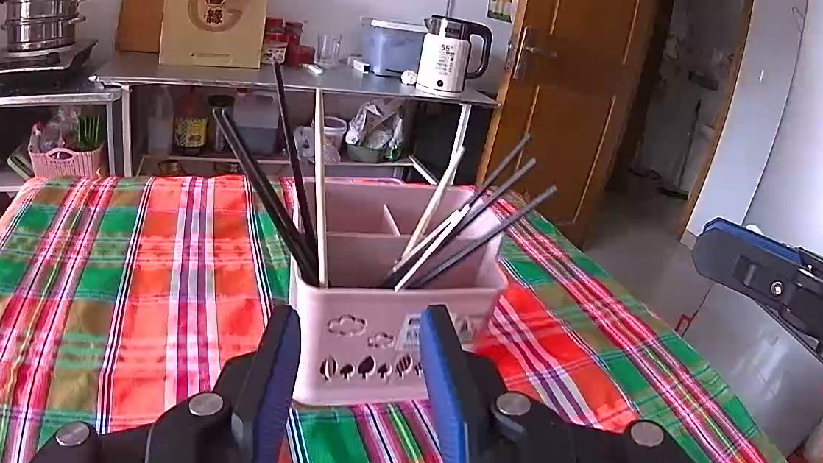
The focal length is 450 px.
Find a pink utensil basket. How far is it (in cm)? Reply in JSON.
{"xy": [358, 355], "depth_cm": 30.6}
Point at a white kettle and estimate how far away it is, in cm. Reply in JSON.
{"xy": [444, 72], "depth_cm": 129.9}
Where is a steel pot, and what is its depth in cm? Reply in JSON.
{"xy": [43, 16], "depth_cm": 96.6}
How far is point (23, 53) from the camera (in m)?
0.944
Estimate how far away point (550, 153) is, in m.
1.636
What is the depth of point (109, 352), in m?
0.308
